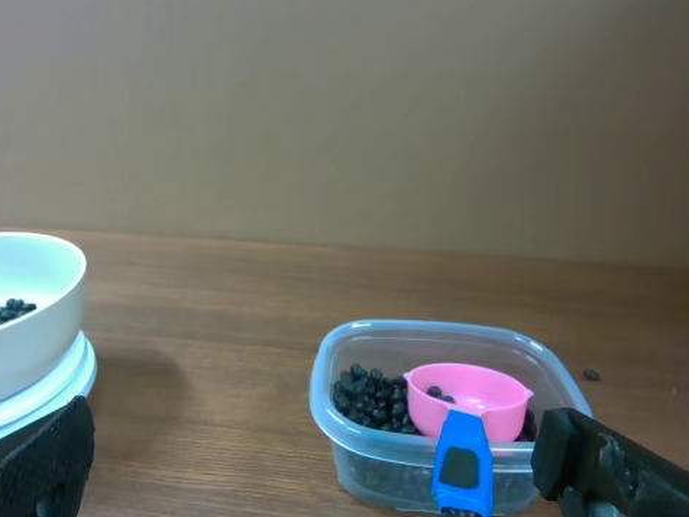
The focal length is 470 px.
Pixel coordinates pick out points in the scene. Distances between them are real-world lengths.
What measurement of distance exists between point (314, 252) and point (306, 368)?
0.777 ft

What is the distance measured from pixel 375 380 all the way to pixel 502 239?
37.4 centimetres

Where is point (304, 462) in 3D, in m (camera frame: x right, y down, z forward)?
(-0.027, 0.138, 0.315)

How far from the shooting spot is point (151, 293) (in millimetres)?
498

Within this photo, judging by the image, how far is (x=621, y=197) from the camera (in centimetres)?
61.1

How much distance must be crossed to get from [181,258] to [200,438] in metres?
0.30

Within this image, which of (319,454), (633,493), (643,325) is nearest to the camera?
(633,493)

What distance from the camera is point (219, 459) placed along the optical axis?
1.019 ft

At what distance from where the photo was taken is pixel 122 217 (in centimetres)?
63.3

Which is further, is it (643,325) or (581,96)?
(581,96)

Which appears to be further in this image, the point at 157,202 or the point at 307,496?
the point at 157,202

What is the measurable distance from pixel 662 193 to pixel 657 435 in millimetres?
367

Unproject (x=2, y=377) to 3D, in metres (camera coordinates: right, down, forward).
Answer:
(-0.207, 0.072, 0.272)

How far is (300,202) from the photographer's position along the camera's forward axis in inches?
24.42

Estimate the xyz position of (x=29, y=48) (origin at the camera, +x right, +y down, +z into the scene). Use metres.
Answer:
(-0.381, -0.254, 0.544)

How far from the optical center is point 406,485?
0.877 ft

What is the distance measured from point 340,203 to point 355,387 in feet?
1.12

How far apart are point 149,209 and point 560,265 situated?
1.819 ft

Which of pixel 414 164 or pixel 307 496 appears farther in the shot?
pixel 414 164

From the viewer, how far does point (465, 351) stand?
340 millimetres

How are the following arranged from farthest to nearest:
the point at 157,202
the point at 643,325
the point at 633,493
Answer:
1. the point at 157,202
2. the point at 643,325
3. the point at 633,493

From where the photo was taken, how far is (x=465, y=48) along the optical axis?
21.28 inches

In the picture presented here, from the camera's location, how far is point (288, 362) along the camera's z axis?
41.0 centimetres
